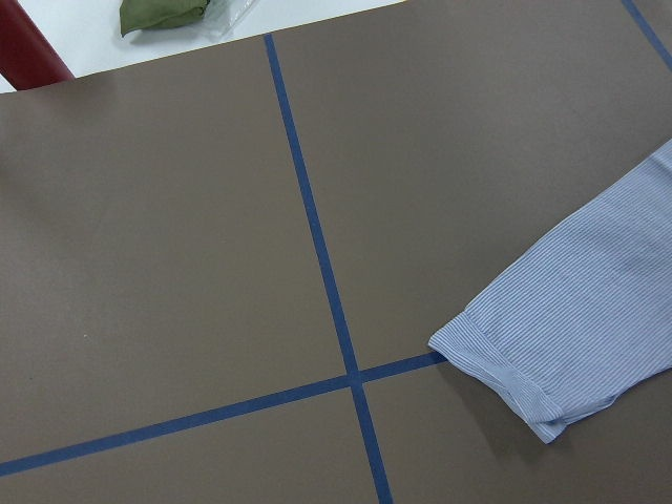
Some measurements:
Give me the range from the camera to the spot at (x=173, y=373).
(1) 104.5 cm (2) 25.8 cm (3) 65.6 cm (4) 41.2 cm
(4) 41.2 cm
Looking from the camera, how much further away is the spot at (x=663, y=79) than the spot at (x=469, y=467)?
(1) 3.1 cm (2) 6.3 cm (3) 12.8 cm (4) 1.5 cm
(3) 12.8 cm
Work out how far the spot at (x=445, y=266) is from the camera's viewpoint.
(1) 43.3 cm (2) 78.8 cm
(1) 43.3 cm
